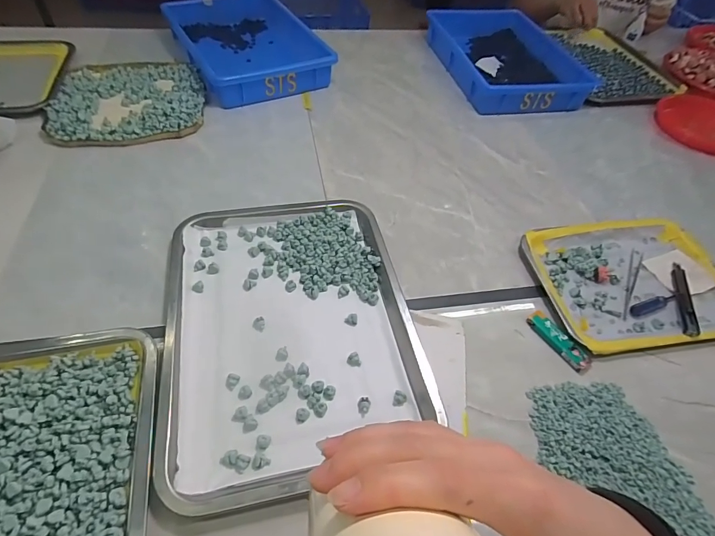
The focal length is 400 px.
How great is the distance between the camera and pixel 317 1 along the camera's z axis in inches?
92.54

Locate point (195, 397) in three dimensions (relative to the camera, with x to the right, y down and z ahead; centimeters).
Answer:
(-15.9, 12.7, 38.5)

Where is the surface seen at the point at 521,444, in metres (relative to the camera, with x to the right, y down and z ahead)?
(0.164, 0.177, 0.402)

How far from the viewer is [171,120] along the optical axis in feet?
2.192

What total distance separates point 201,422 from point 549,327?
39.8 centimetres

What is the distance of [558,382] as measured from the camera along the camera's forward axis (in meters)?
0.448

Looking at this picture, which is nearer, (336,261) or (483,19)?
(336,261)

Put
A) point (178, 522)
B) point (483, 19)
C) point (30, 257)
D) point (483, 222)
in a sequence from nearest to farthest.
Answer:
point (178, 522), point (30, 257), point (483, 222), point (483, 19)

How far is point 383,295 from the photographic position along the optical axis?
486mm

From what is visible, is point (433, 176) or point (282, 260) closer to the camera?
point (282, 260)

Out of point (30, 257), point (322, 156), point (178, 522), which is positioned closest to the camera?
point (178, 522)

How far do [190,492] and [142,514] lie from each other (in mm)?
37

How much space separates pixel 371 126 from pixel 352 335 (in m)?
0.446

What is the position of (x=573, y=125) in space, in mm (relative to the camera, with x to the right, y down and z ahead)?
(427, -282, 800)

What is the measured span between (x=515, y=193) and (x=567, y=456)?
40.1cm

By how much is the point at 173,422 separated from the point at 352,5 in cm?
263.8

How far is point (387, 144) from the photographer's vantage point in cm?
70.3

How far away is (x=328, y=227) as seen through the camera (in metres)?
0.543

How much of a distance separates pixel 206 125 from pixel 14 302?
408 millimetres

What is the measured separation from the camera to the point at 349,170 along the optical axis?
644mm

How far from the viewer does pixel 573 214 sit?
2.068ft

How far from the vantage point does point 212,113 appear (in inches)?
28.44

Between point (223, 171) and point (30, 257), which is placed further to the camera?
point (223, 171)
